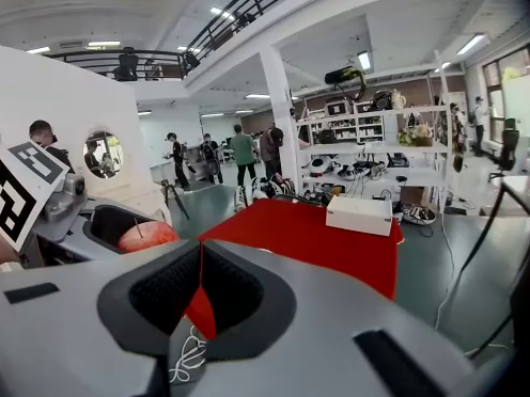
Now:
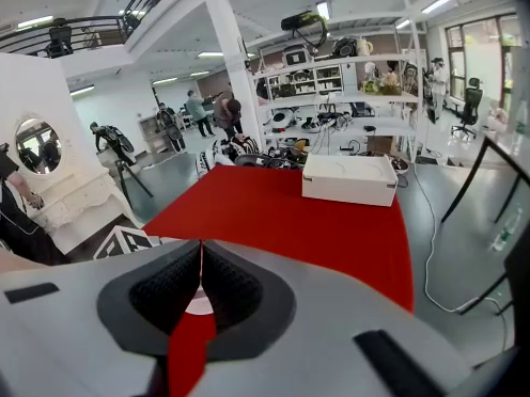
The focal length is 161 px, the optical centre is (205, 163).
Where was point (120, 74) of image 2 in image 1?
[174, 104]
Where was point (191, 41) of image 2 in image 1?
[241, 82]
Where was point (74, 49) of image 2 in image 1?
[138, 77]
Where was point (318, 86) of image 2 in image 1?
[359, 133]
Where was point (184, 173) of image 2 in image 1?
[221, 203]
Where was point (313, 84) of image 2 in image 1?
[354, 130]
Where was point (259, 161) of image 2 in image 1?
[294, 201]
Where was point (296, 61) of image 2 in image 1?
[337, 112]
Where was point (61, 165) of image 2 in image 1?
[119, 174]
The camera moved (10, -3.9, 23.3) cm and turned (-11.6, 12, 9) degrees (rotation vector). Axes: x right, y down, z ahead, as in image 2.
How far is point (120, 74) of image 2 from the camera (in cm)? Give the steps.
Match in image 1: (174, 104)
Lens distortion: too large to triangulate
Depth ~ 403.4 cm
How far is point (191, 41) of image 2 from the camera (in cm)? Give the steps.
Match in image 1: (241, 82)
Lens distortion: too large to triangulate
Depth ~ 350.0 cm
